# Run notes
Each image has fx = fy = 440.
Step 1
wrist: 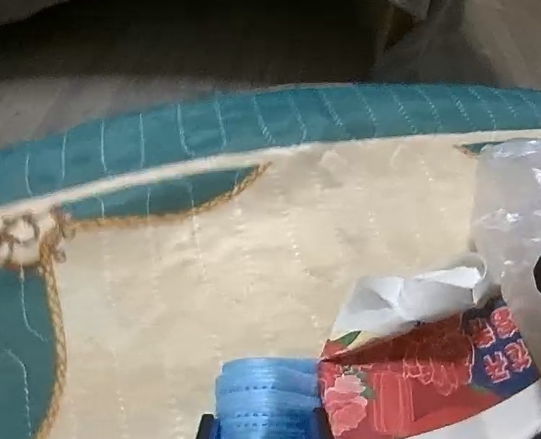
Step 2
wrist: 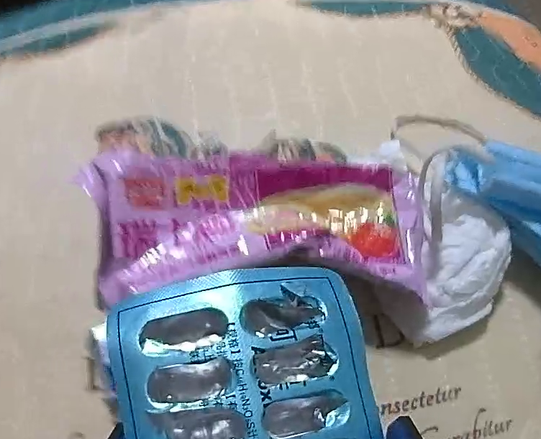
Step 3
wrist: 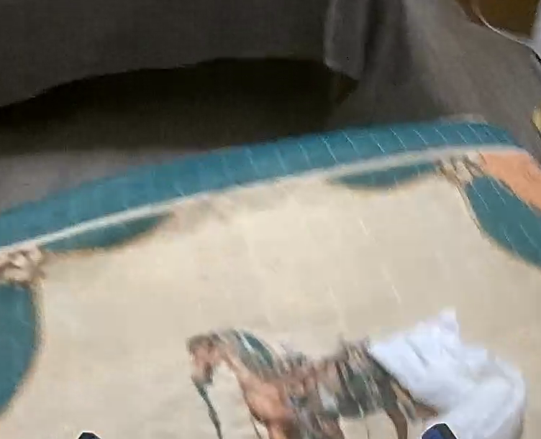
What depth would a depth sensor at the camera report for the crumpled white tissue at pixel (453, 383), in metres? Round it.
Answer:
0.20
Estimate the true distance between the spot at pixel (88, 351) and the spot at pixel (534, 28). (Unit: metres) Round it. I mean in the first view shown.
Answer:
1.20
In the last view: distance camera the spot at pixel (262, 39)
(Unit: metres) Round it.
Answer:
0.65
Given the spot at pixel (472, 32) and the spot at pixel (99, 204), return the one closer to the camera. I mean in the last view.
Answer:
spot at pixel (99, 204)
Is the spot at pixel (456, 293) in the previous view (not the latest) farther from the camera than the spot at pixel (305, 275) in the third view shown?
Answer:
No.
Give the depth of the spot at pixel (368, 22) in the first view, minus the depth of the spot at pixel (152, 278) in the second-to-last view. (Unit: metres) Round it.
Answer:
0.65
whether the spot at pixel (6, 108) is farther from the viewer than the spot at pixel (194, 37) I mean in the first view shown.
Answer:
No.
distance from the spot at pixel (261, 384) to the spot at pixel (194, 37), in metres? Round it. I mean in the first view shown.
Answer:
0.71
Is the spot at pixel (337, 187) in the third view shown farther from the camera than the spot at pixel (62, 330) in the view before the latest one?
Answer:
Yes.
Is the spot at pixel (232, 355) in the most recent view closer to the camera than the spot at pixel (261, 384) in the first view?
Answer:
No.
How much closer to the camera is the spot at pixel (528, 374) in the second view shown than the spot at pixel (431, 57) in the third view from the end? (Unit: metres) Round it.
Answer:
0.59
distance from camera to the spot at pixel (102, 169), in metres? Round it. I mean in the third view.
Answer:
0.72
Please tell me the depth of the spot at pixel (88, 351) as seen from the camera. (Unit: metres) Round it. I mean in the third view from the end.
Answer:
0.15
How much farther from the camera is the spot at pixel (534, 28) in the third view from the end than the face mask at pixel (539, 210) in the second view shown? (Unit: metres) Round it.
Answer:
0.77
